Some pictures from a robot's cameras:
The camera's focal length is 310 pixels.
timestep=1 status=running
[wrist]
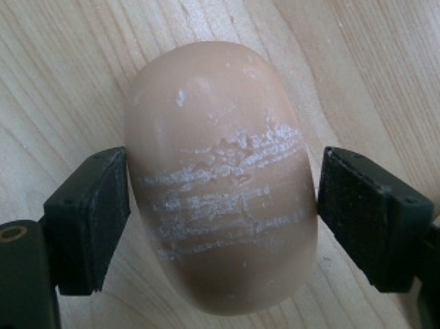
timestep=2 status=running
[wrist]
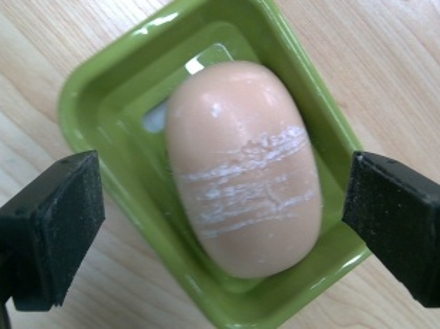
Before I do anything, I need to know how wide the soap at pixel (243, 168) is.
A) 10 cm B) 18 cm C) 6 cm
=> C) 6 cm
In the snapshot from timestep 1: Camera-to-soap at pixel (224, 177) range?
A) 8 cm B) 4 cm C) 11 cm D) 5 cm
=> A) 8 cm
